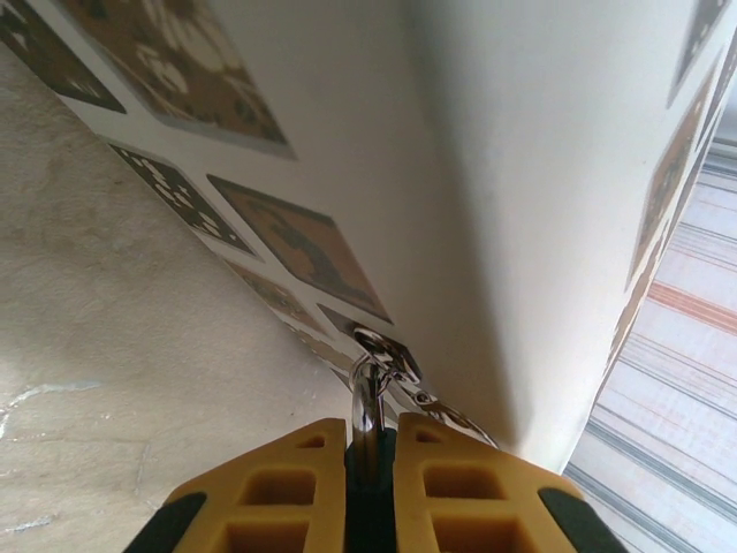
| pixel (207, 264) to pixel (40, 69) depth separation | 5.3 cm |
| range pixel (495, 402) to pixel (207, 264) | 9.5 cm |
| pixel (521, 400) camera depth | 7.3 cm |
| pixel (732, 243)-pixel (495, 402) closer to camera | pixel (495, 402) |
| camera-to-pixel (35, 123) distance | 9.1 cm |
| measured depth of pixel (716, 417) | 59.0 cm |
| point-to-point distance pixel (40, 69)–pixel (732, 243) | 83.3 cm |
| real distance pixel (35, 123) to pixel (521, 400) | 10.8 cm |
